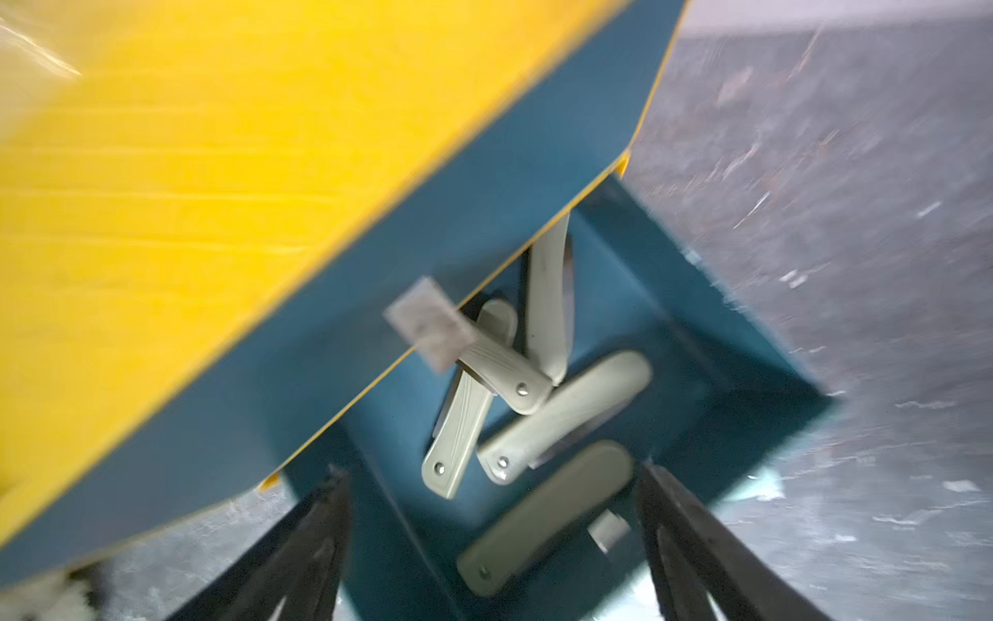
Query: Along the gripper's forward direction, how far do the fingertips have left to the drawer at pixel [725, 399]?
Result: approximately 7.1 cm
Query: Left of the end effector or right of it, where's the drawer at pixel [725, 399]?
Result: right
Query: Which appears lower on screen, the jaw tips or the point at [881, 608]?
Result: the point at [881, 608]
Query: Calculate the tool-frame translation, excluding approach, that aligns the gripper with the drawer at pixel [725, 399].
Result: right by 11.5 cm and down by 3.4 cm
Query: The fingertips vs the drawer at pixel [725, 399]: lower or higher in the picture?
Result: lower
